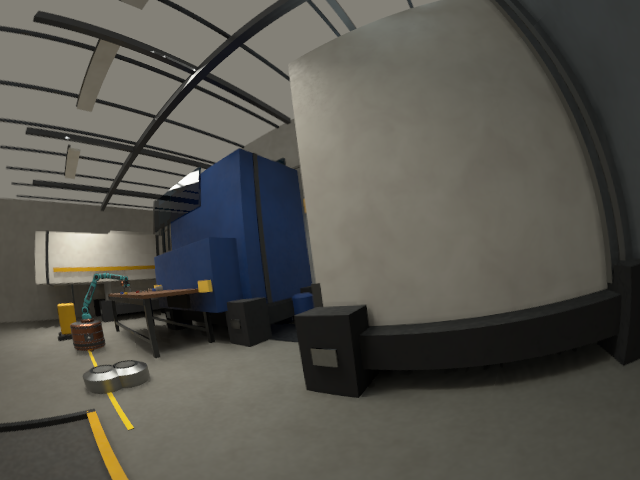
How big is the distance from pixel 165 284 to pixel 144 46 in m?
4.106

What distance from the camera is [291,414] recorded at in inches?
52.31

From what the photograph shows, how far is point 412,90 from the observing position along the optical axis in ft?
5.252

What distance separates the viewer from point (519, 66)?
111.2 cm

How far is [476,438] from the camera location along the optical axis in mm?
734

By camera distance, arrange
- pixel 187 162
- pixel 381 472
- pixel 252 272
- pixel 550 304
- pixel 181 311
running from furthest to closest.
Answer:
pixel 187 162 → pixel 181 311 → pixel 252 272 → pixel 550 304 → pixel 381 472

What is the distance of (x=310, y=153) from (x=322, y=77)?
82.0cm

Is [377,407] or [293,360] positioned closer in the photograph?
[377,407]

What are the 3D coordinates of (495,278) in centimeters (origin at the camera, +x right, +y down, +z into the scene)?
(113.5, 24.9, 131.1)

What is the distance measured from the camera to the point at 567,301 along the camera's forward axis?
39.33 inches

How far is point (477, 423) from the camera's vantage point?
2.755ft

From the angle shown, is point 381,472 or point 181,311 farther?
point 181,311

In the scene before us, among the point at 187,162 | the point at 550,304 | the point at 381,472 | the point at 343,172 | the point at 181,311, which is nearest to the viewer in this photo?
the point at 381,472

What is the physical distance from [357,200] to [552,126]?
64.13 inches

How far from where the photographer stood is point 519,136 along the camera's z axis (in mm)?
1197

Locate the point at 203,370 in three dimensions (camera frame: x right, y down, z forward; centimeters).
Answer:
(-122.7, 137.4, 215.9)

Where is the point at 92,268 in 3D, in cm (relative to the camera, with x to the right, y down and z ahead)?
(-644.8, 80.8, 489.1)

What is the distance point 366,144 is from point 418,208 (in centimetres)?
64.9

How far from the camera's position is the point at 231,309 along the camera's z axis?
3193mm

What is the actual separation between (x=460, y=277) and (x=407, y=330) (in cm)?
49.8

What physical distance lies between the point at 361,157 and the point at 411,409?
70.80 inches

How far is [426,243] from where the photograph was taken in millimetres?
1572

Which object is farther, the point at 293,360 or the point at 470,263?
the point at 293,360
